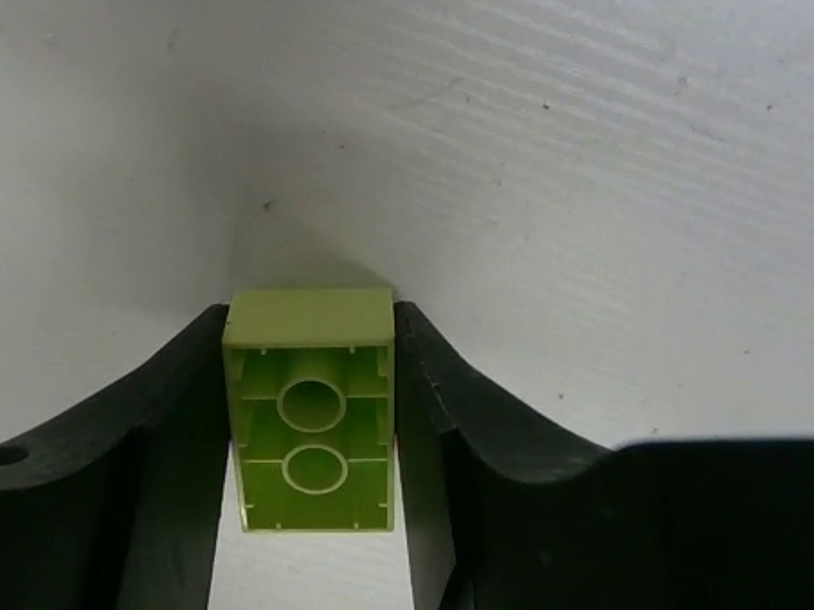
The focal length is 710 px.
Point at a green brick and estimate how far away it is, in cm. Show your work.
Position in the image: (307, 351)
Endpoints: (308, 290), (308, 529)
Size in pixels = 529 - 290 = 239 px
Physical size ≈ 5.0 cm
Depth = focal length · physical size / size in pixels = 710 · 5.0 / 239 = 14.9 cm
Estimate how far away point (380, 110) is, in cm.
13.7
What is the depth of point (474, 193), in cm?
14.3
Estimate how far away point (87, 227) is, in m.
0.150
